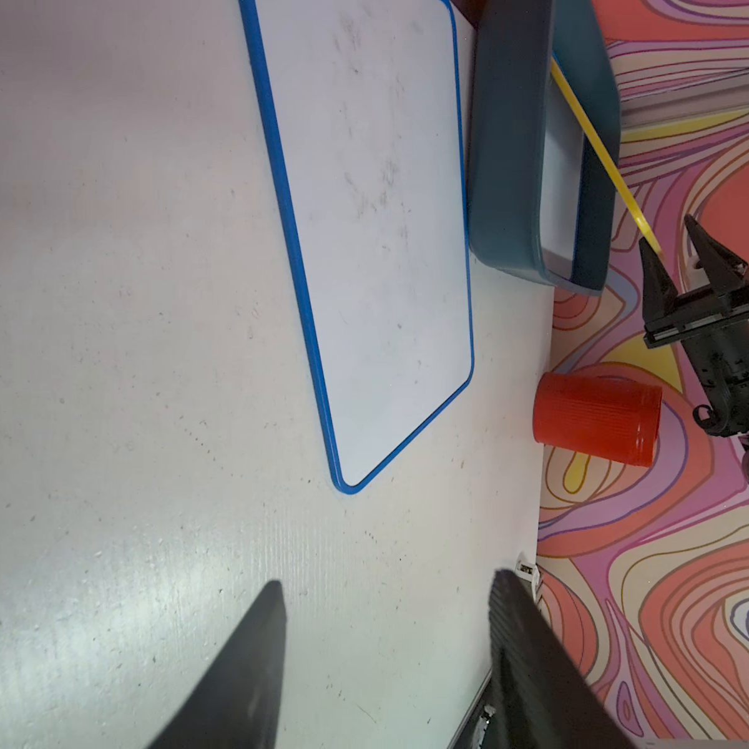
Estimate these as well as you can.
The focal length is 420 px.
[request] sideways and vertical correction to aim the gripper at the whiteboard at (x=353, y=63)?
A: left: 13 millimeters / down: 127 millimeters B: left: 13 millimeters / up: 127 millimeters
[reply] B: left: 13 millimeters / up: 127 millimeters
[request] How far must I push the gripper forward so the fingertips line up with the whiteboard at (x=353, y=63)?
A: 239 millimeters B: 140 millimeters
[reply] A: 239 millimeters
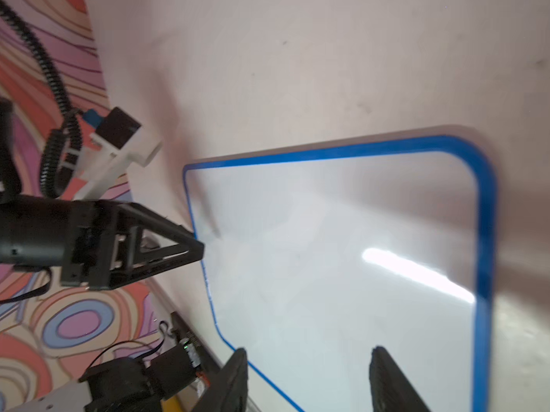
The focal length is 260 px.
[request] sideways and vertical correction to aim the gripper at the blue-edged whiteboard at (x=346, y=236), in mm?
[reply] Right: 19 millimeters / up: 7 millimeters
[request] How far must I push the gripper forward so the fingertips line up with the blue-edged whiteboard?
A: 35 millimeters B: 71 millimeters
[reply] B: 71 millimeters
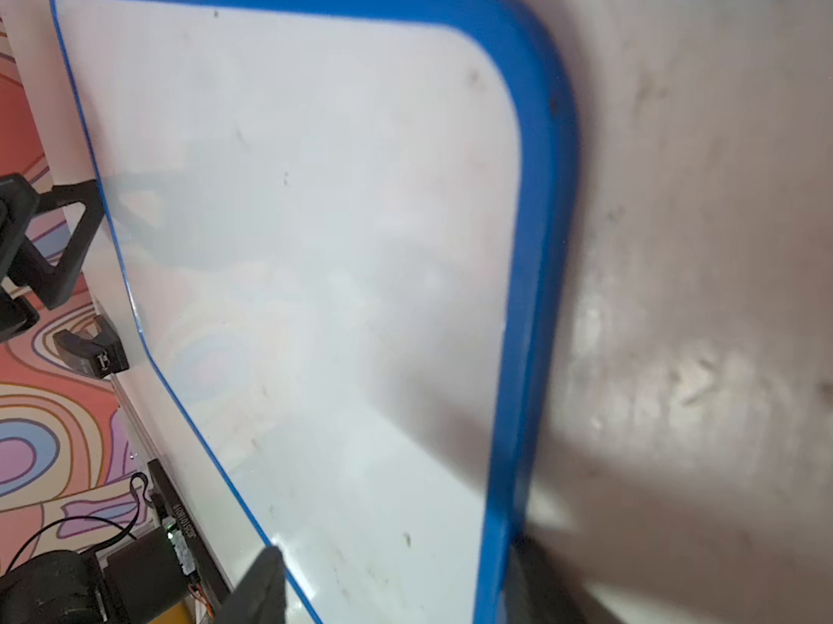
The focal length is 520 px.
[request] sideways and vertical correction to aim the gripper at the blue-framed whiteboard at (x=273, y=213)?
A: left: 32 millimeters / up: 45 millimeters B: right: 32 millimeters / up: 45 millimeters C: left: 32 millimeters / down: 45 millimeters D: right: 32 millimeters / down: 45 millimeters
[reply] A: left: 32 millimeters / up: 45 millimeters
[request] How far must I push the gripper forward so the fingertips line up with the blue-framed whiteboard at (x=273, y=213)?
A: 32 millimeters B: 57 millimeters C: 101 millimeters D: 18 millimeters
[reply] B: 57 millimeters
